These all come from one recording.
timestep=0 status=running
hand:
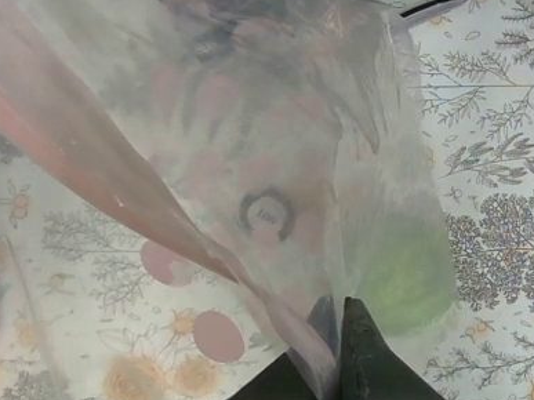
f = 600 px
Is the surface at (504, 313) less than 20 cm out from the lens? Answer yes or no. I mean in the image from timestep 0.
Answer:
No
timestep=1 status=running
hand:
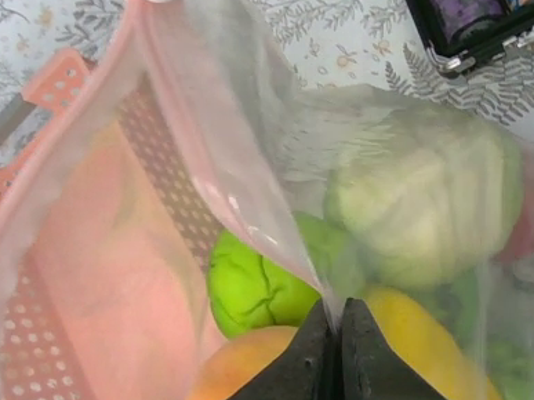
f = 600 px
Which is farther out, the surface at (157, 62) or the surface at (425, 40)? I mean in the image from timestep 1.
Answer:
The surface at (425, 40)
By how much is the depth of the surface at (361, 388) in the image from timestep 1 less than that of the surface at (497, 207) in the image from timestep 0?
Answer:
32.7 cm
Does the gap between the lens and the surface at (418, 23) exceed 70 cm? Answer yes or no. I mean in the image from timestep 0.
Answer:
No
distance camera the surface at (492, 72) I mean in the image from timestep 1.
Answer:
39.9 cm
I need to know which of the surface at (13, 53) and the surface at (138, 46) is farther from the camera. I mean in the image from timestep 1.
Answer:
The surface at (13, 53)
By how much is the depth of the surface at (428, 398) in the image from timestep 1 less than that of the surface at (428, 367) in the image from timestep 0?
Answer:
32.8 cm
